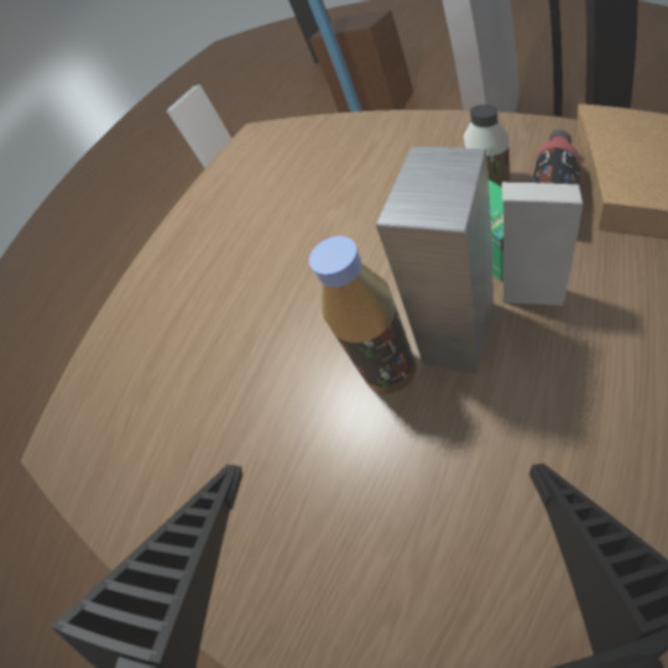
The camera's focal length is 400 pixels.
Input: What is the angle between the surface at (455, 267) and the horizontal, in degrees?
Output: 90°.
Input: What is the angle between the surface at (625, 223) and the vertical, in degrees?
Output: 0°.
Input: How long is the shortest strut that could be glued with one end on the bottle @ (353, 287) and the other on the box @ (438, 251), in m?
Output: 0.006m.
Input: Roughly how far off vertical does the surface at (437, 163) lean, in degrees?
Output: 90°.
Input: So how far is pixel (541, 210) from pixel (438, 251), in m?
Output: 0.106m.
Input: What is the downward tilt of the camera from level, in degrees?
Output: 53°.
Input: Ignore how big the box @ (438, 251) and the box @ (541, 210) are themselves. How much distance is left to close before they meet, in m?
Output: 0.009m.
